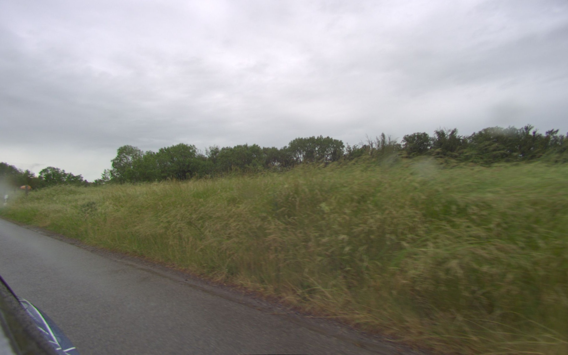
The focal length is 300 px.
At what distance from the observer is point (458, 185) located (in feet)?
13.5

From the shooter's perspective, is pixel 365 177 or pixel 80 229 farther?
pixel 80 229

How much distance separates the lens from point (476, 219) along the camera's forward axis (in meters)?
3.16

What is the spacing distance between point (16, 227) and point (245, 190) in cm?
1098

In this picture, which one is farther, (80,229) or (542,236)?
(80,229)

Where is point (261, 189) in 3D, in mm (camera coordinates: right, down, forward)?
(-392, 271, 6319)

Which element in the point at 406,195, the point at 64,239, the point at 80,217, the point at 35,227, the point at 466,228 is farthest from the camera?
the point at 35,227

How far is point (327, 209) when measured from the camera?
528 centimetres

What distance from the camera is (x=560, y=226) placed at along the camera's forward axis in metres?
3.15

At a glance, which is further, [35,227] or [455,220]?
[35,227]

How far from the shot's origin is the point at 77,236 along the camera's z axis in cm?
885

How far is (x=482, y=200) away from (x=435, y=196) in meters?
0.60

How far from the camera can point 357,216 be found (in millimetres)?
4632

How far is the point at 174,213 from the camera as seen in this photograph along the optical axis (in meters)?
7.06

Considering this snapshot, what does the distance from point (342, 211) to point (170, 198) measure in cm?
515

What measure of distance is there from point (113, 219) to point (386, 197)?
645 cm

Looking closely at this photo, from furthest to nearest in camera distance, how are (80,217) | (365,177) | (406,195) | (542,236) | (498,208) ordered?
1. (80,217)
2. (365,177)
3. (406,195)
4. (498,208)
5. (542,236)

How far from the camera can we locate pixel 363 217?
4.69 m

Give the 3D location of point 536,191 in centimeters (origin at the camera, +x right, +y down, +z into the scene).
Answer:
(300, 17, 344)

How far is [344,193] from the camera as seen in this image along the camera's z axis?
16.1 ft

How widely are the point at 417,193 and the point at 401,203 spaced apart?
0.58 meters

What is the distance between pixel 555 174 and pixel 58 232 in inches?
505

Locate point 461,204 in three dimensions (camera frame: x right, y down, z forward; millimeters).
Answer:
(2201, 327, 3580)
